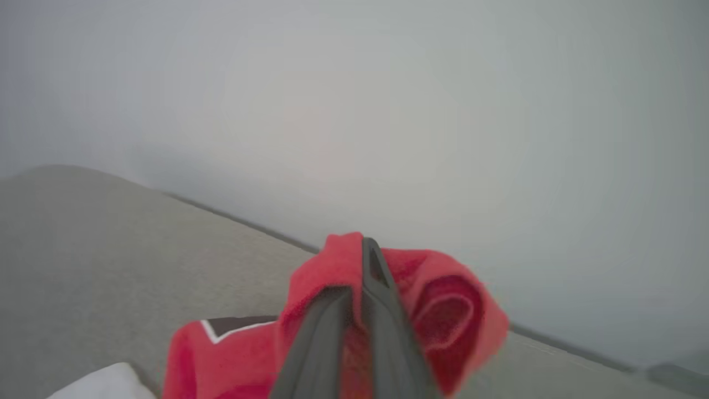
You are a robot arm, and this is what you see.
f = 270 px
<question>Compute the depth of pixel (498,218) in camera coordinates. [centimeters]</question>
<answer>29.2 centimeters</answer>
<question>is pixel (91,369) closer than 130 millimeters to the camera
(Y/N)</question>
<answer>N</answer>
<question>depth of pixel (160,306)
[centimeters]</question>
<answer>24.2 centimeters</answer>
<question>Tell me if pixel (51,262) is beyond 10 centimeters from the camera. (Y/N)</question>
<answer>Y</answer>
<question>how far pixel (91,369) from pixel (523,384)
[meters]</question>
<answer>0.360 meters</answer>
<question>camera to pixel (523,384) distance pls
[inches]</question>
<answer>9.4 inches</answer>
